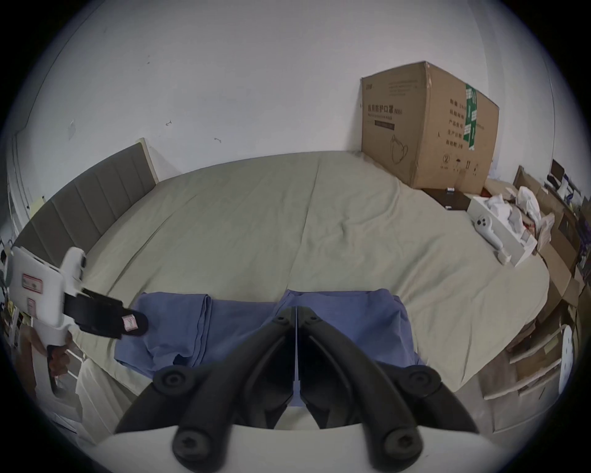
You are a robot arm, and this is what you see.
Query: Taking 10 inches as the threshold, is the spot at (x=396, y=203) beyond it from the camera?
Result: Yes
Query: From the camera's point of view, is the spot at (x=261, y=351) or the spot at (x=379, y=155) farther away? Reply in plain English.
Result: The spot at (x=379, y=155), it's more distant.
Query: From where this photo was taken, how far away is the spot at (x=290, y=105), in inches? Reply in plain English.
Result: It's roughly 33.1 inches from the lens.
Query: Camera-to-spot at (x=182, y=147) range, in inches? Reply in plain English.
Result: Looks like 36.6 inches.
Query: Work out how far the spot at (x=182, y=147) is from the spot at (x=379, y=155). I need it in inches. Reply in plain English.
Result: 48.2 inches or so.
